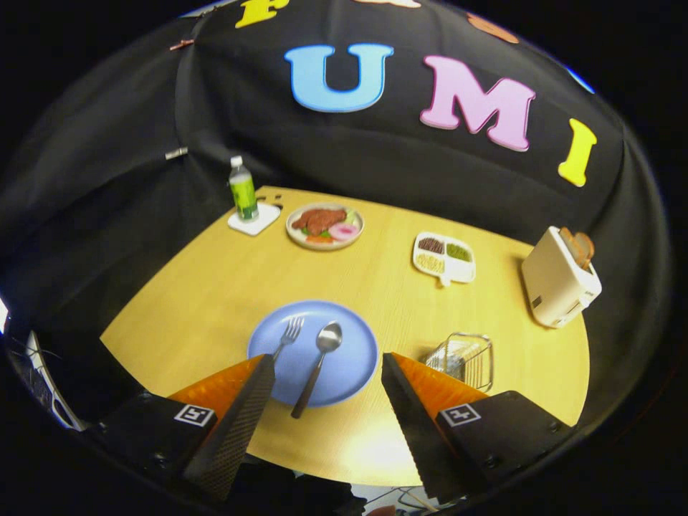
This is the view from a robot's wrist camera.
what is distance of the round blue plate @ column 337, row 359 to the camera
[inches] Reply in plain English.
The range from the camera to the round blue plate @ column 337, row 359 is 13.3 inches.

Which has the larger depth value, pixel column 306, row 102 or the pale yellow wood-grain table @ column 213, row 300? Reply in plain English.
Between pixel column 306, row 102 and the pale yellow wood-grain table @ column 213, row 300, the more distant from the lens is pixel column 306, row 102.

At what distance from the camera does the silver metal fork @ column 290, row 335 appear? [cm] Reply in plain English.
The silver metal fork @ column 290, row 335 is at a depth of 36.5 centimetres.

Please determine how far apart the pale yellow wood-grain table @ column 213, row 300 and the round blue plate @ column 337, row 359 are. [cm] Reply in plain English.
The distance separating the pale yellow wood-grain table @ column 213, row 300 and the round blue plate @ column 337, row 359 is roughly 28.4 centimetres.

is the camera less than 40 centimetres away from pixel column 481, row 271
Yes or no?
no

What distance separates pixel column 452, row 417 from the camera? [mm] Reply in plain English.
The range from the camera to pixel column 452, row 417 is 60 millimetres.

